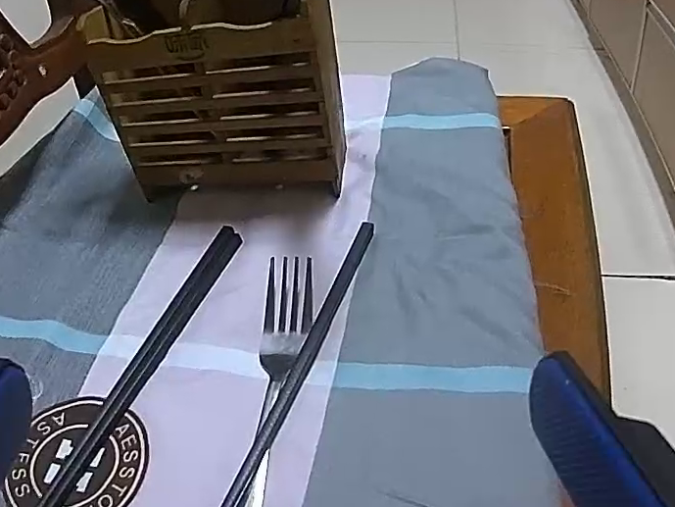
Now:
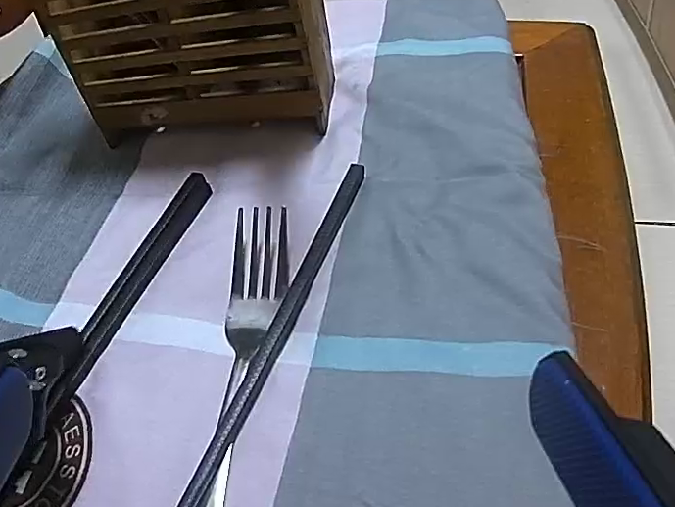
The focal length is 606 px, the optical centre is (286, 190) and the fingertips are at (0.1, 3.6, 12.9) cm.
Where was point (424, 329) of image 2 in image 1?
[425, 357]
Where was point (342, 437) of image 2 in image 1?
[360, 442]
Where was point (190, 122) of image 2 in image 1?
[222, 182]
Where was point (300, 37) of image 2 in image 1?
[322, 114]
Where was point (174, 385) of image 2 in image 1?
[217, 402]
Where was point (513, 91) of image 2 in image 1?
[500, 162]
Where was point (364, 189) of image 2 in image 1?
[373, 243]
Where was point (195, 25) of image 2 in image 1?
[233, 101]
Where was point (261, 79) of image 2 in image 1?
[286, 149]
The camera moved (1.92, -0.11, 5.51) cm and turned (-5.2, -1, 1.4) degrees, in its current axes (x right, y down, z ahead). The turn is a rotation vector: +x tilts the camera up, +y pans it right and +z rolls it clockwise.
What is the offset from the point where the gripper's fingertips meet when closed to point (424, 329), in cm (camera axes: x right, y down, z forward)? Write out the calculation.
Match in image 1: (425, 357)
Lens distortion: too large to triangulate
Depth ≈ 22.4 cm
Right of the camera ≈ 5.3 cm
Down from the camera ≈ 5.3 cm
Offset = (right, down, depth) - fingertips = (5.3, 5.3, 22.4) - (0.1, 3.6, 12.9) = (5.2, 1.7, 9.5) cm
Between the fingers? no
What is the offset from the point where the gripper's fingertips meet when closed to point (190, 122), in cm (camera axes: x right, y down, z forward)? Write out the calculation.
Match in image 1: (222, 182)
Lens distortion: small
Without the rotation = (222, 182) rotated by (5.2, 1, -1.4) degrees = (232, 128)
Shift in x = 232 - 190 = 42 px
Pixels from centre = 232 - 286 = -54 px
Depth = (focal length · move right - pixels from centre · move ahead) / shift = (606 · 1.92 - (-54) · 5.51) / 42 = (1163.52 - (-297.54)) / 42 = 1461.06 / 42 = 34.8 cm
Right of the camera = (x - centre x) · depth / focal length = (190 - 286) · 34.8 / 606 = -5.5 cm
Down from the camera = (y - centre y) · depth / focal length = (122 - 190) · 34.8 / 606 = -3.9 cm
Offset = (right, down, depth) - fingertips = (-5.5, -3.9, 34.8) - (0.1, 3.6, 12.9) = (-5.6, -7.5, 21.9) cm
Between the fingers? no
